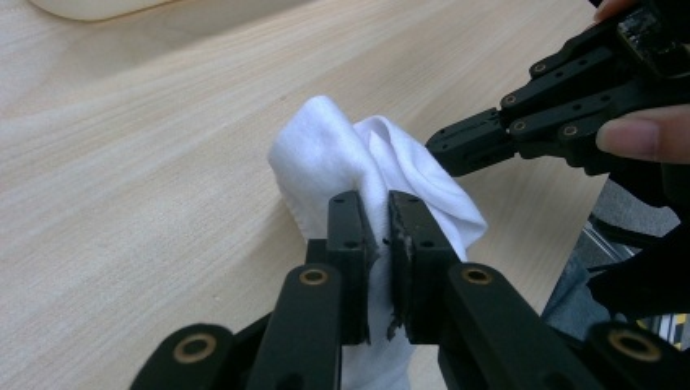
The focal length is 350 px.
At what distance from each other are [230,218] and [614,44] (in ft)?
0.622

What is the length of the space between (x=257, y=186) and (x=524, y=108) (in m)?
0.136

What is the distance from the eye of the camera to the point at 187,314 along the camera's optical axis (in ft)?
0.456

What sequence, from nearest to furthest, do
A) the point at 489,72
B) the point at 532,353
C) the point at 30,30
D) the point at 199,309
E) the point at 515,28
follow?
the point at 532,353 < the point at 199,309 < the point at 30,30 < the point at 489,72 < the point at 515,28

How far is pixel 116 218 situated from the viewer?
144mm

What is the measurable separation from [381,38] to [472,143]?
0.118 m

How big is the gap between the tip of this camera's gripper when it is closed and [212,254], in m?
0.079

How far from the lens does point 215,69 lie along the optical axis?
189 millimetres

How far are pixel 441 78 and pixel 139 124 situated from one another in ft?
0.640

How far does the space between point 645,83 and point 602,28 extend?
0.039m

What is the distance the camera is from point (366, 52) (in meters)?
0.237

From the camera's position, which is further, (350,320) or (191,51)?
(191,51)

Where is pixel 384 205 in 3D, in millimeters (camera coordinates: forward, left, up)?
(91, -10, -3)

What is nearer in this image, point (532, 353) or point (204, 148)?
point (532, 353)

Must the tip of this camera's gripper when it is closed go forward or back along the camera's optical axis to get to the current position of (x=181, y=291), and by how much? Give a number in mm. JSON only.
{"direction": "forward", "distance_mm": 28}

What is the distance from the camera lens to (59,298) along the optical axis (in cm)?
12.7

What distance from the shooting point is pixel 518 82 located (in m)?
0.286

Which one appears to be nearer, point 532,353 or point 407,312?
point 532,353

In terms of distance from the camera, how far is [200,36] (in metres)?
0.194

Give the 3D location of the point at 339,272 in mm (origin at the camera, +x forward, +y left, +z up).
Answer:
(64, 1, -14)

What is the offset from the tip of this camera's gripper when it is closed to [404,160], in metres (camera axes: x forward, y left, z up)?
(0.001, -0.010, 0.019)

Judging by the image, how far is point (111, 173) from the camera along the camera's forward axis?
15.0cm

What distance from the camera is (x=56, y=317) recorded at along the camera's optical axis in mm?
124

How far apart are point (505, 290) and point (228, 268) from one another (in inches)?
4.80

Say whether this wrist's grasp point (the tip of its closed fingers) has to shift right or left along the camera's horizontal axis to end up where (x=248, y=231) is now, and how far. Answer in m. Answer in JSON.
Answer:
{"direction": "left", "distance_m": 0.054}

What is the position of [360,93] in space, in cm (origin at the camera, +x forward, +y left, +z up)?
(22.0, -0.9, 6.3)

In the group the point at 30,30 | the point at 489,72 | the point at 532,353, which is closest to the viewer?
the point at 532,353
